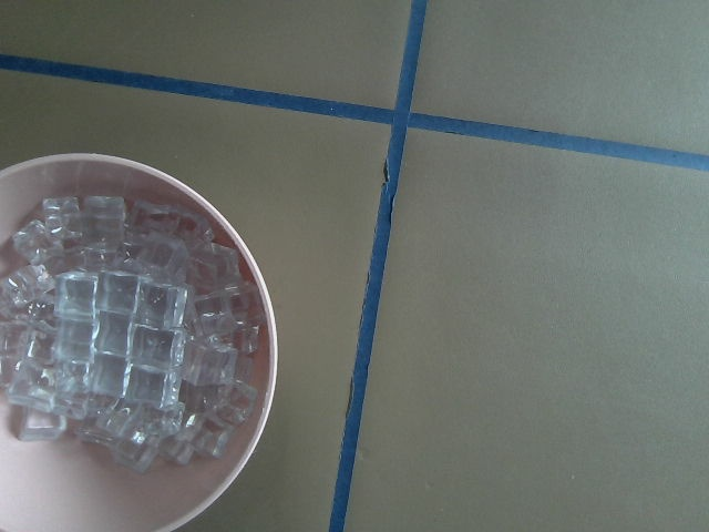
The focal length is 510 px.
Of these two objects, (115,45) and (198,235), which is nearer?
(198,235)

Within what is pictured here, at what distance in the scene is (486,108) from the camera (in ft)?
1.137

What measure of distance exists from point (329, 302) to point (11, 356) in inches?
7.78

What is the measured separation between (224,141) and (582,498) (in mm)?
346

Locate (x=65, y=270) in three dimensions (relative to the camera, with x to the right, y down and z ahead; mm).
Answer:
(-174, 4, 308)

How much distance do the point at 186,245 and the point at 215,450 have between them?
0.122 metres

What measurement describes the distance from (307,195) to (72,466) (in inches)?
8.82

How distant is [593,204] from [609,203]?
0.037ft

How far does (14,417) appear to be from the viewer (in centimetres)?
30.6

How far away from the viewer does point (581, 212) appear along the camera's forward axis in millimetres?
346

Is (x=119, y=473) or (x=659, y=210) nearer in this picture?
(x=119, y=473)

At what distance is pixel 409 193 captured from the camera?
0.349 m

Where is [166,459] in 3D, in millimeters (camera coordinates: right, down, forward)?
(-115, 118, 310)

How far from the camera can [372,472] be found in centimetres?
35.3

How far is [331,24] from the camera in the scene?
13.73 inches

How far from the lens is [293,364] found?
35.3 centimetres

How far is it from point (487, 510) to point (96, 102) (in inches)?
15.34

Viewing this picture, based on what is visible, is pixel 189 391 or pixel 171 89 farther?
pixel 171 89

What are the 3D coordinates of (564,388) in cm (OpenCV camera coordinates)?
(14.2, 8.4, 34.8)

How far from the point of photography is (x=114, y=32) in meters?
0.354

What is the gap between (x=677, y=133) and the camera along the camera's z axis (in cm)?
34.3
